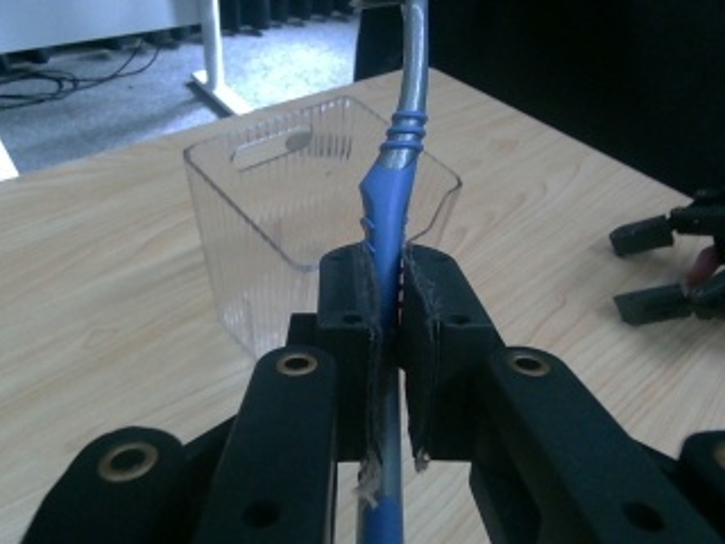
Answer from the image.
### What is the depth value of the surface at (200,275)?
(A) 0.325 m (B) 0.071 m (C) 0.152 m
(A) 0.325 m

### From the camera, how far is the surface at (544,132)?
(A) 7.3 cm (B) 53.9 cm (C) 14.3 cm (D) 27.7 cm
(B) 53.9 cm

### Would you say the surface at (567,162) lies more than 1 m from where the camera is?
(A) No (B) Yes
(A) No

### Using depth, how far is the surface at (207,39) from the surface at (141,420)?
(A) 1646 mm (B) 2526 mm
(A) 1646 mm

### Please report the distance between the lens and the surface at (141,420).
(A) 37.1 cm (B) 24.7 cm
(B) 24.7 cm

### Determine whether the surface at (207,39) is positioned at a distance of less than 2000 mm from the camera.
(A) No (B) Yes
(B) Yes

